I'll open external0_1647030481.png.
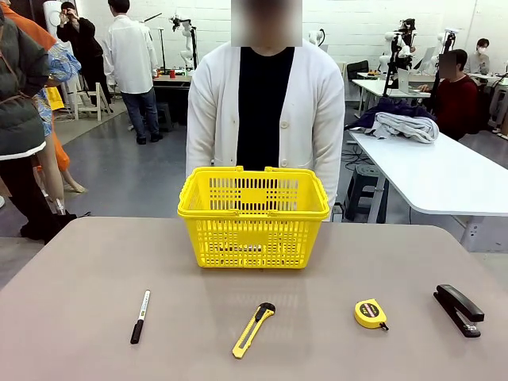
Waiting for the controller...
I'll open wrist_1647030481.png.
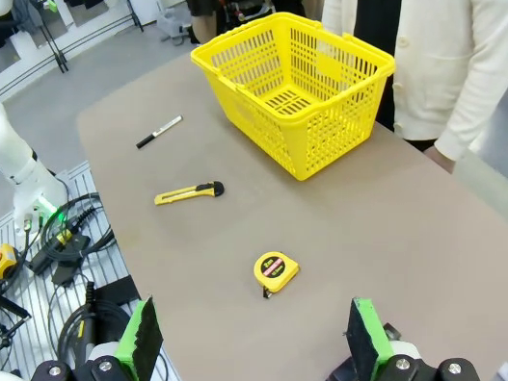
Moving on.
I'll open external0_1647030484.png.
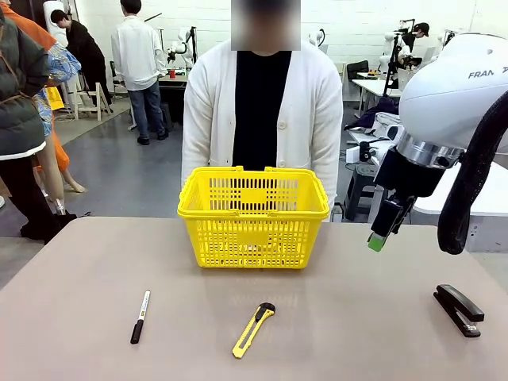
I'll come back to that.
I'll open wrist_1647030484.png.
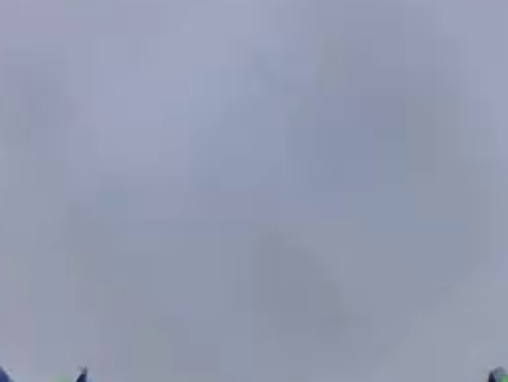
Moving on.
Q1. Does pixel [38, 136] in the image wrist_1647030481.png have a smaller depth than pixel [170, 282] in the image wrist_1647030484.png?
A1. No.

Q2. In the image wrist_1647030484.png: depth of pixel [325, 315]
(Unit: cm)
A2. Roughly 35.8cm.

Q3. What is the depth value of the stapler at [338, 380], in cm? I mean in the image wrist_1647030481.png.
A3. Roughly 41.0cm.

